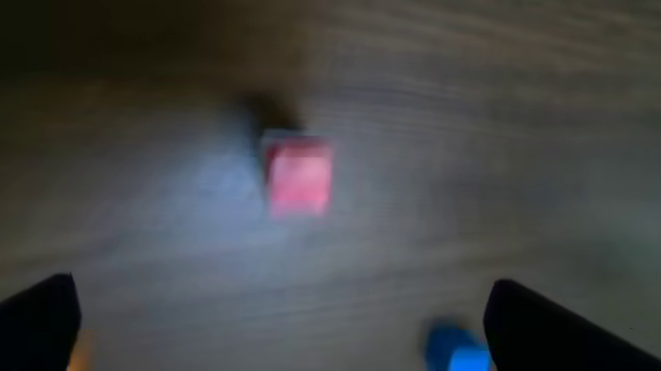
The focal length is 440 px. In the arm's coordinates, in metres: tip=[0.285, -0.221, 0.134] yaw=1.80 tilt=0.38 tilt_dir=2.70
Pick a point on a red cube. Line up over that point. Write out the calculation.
Red cube: pixel (296, 174)
Going straight down, the gripper lands at: (230, 163)
Offset right in the picture: about 0.026 m
Offset up in the picture: about 0.004 m
Picture right, in the arm's axes = (cos(yaw), sin(yaw)) = (cos(1.80), sin(1.80)) = (-0.227, 0.974)
Picture up, in the arm's axes = (-sin(yaw), cos(yaw)) = (-0.974, -0.227)
Move = offset right * picture right + offset up * picture up = 0.026 * (-0.227, 0.974) + 0.004 * (-0.974, -0.227) = (-0.010, 0.024) m
New position = tip + move = (0.285, -0.221) + (-0.010, 0.024) = (0.275, -0.197) m
Length of the move = sqrt((-0.010)^2 + 0.024^2) = 0.026 m
Lined up before the move (within 0.02 m)? 0.026 >= 0.02, so no
